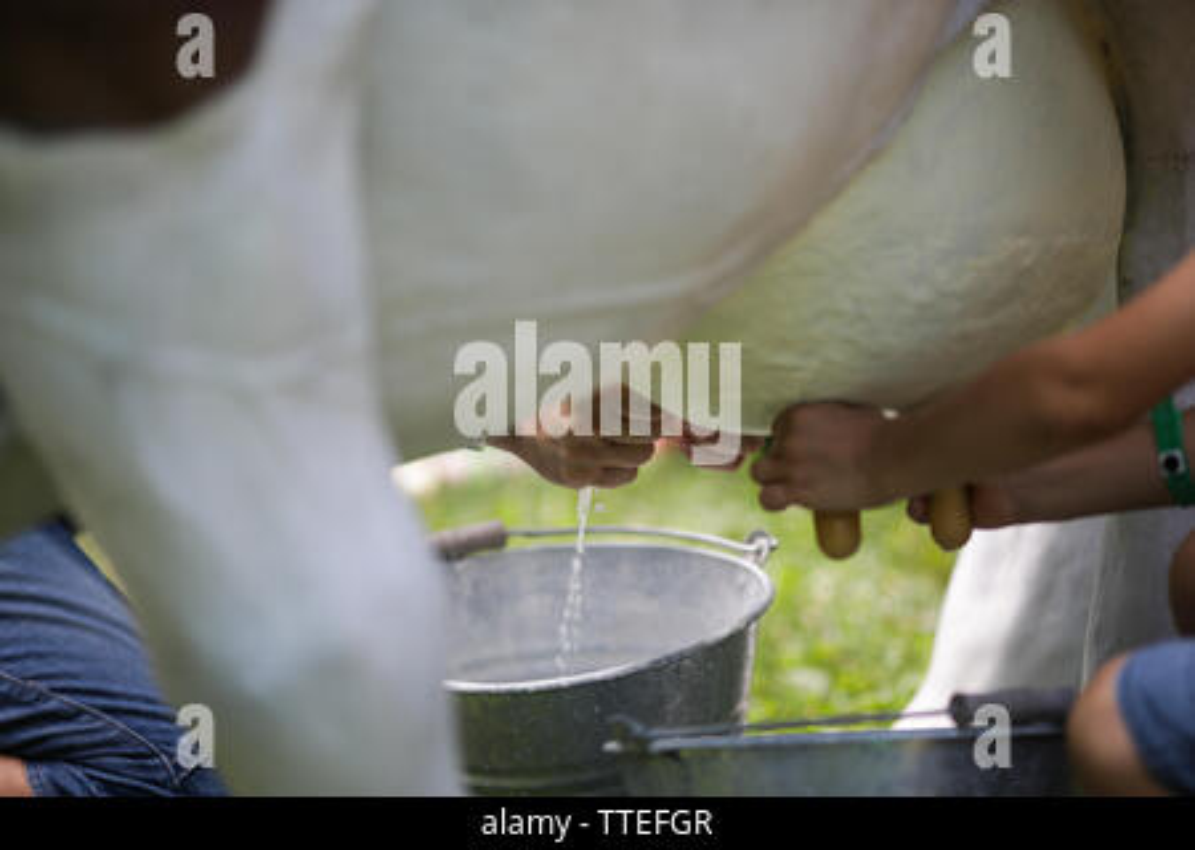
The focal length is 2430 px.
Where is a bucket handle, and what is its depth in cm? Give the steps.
Position in the image: (503, 535)
Edge pixels: (431, 537), (779, 543)
Size in the image = √((779 - 431)² + (543 - 537)²) = 348 px
Physical size ≈ 26.9 cm
Distance = focal length × physical size / size in the image = 2430 × 26.9 / 348 = 187.8 cm
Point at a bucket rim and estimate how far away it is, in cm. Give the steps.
Position in the image: (630, 665)
Edge pixels: (444, 681), (774, 588)
Size in the image = √((774 - 444)² + (681 - 588)²) = 343 px
Physical size ≈ 23.7 cm
Distance = focal length × physical size / size in the image = 2430 × 23.7 / 343 = 167.9 cm
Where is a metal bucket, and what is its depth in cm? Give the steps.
Position in the image: (614, 657)
Edge pixels: (458, 710), (766, 577)
Size in the image = √((766 - 458)² + (710 - 577)²) = 335 px
Physical size ≈ 25.6 cm
Distance = focal length × physical size / size in the image = 2430 × 25.6 / 335 = 185.7 cm
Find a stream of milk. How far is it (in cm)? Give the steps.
Position in the image: (574, 588)
Edge pixels: (564, 673), (585, 487)
Size in the image = √((585 - 564)² + (673 - 487)²) = 187 px
Physical size ≈ 14.9 cm
Distance = focal length × physical size / size in the image = 2430 × 14.9 / 187 = 193.6 cm
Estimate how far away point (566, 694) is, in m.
1.62
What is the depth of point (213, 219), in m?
1.22
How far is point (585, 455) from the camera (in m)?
1.77
